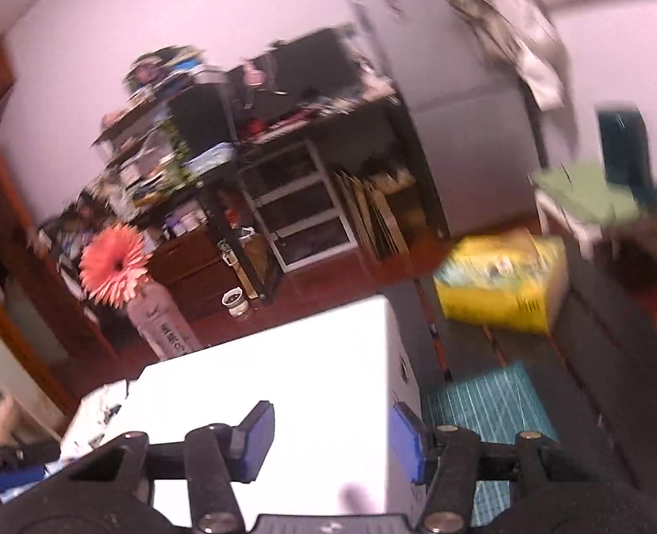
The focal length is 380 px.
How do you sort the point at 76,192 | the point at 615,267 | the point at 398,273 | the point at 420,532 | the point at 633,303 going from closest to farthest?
the point at 420,532, the point at 633,303, the point at 615,267, the point at 398,273, the point at 76,192

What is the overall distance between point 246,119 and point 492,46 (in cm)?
124.0

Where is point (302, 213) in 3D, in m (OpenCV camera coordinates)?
(-0.137, -0.286, 2.040)

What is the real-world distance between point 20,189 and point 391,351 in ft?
10.053

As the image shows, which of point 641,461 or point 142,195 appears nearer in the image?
point 641,461

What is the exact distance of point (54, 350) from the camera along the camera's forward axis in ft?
8.787

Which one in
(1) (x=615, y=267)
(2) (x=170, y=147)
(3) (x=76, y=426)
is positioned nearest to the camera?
(3) (x=76, y=426)

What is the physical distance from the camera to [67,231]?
2058 millimetres

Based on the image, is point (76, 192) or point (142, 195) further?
point (76, 192)

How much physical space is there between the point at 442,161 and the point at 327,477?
1.525m

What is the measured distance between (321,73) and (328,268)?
1.030 metres

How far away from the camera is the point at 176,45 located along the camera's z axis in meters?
1.776

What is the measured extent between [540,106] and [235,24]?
156.0 centimetres

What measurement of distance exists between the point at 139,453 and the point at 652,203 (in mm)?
1094

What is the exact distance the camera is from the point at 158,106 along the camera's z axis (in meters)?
1.889

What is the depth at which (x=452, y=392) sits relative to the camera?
0.341 m

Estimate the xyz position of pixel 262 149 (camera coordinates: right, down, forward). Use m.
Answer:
(-0.279, -0.507, 1.577)

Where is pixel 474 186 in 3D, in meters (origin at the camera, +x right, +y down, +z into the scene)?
(0.624, -0.360, 1.551)

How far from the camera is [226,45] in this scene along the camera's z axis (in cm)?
178.2

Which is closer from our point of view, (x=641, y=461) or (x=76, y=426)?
(x=641, y=461)

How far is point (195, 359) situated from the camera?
35.8cm

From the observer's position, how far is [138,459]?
6.8 centimetres

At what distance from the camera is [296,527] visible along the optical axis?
0.166ft
